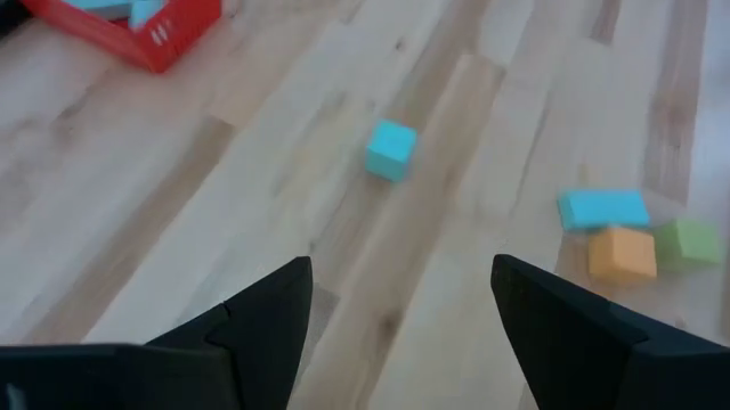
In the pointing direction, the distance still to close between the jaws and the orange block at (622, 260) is 12.3 cm.
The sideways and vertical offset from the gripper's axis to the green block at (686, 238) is 21.2 cm to the right and 5.2 cm down.
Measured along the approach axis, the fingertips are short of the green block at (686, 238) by 13.8 cm.
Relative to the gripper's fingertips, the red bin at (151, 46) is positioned 17.8 cm to the left, 7.7 cm up and 21.0 cm forward.
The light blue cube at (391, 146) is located 17.0 cm from the end effector's fingertips.
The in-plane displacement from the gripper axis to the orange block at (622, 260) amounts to 15.9 cm to the right and 6.1 cm down.
